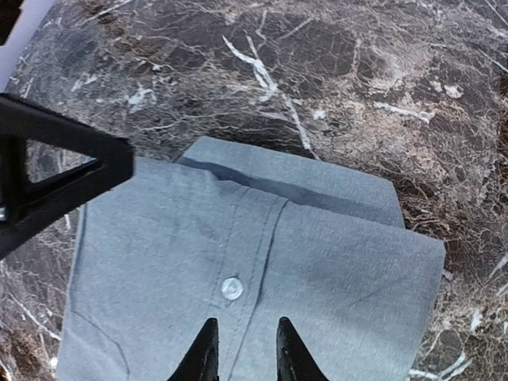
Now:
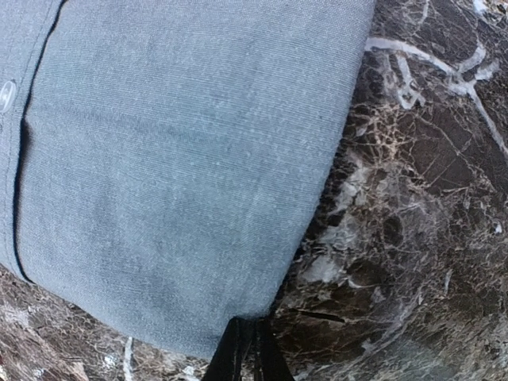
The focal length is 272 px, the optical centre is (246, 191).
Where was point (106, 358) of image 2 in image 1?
out of view
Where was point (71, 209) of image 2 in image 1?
out of view
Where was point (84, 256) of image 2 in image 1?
out of view
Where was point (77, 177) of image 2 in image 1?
out of view
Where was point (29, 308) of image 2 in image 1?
out of view
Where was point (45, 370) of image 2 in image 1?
out of view
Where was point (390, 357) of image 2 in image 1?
out of view
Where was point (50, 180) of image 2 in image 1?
out of view
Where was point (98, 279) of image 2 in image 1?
out of view
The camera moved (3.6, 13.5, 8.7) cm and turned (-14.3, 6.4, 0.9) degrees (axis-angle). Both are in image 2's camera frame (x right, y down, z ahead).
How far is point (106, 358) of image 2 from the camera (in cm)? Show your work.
Same point in image 1: out of view, so can't triangulate
Estimated depth ~ 11.1 cm
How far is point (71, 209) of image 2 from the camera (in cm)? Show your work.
Same point in image 1: out of view, so can't triangulate
Estimated depth ~ 9.3 cm
